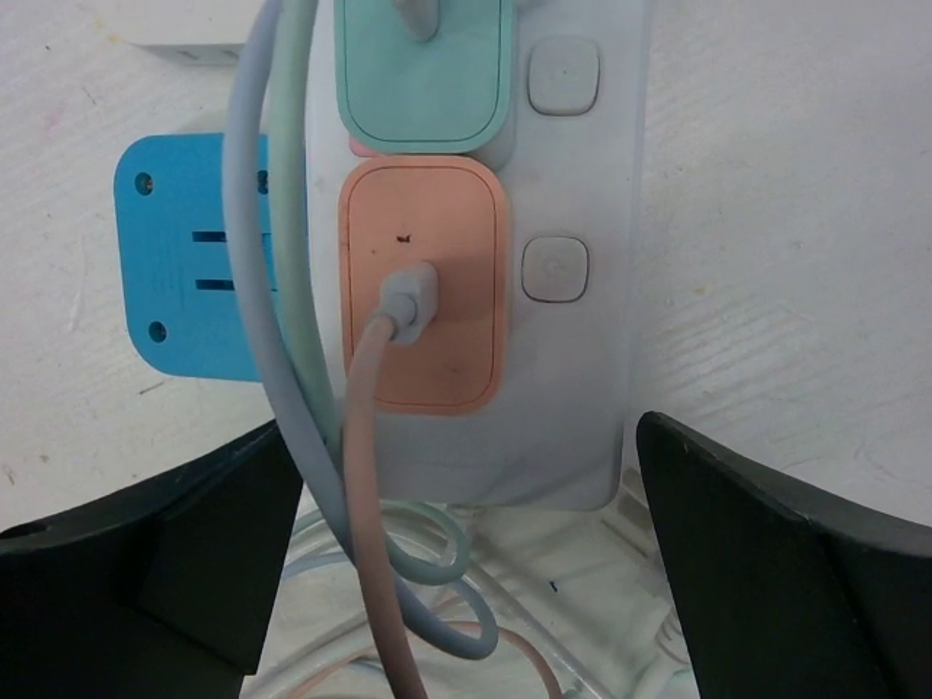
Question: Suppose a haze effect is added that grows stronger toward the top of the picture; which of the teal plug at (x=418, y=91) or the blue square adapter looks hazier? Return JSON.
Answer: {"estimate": "the teal plug"}

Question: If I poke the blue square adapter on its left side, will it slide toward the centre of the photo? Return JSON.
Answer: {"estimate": "yes"}

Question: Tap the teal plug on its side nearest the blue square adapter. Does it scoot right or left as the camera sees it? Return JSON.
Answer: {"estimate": "right"}

